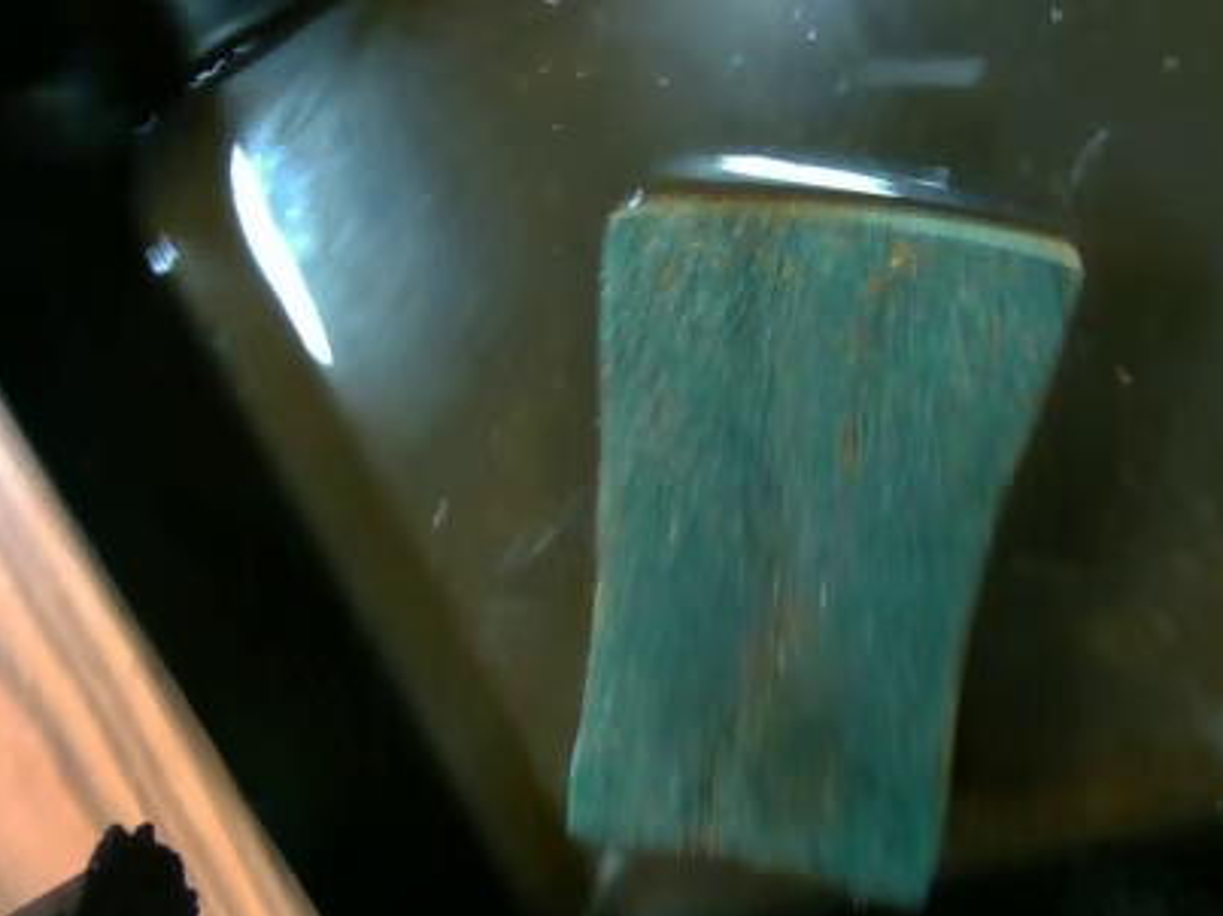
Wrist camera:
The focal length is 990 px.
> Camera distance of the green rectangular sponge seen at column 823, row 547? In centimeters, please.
13.5 centimeters
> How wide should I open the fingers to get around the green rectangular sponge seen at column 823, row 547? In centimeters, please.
5.4 centimeters
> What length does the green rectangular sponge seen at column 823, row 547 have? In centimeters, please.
10.6 centimeters
